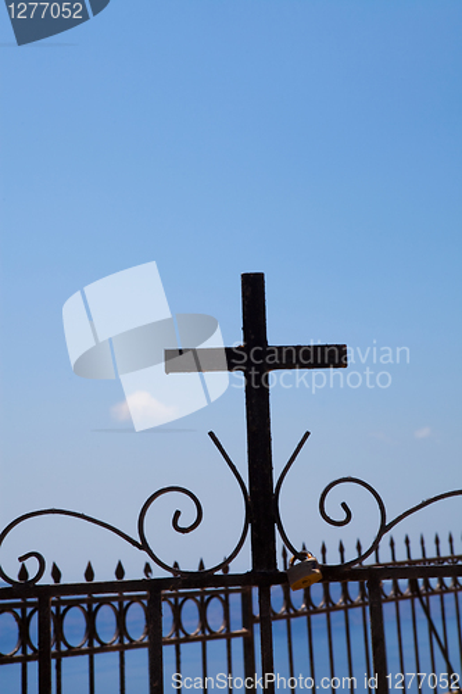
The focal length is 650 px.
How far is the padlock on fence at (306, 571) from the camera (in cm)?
291.6
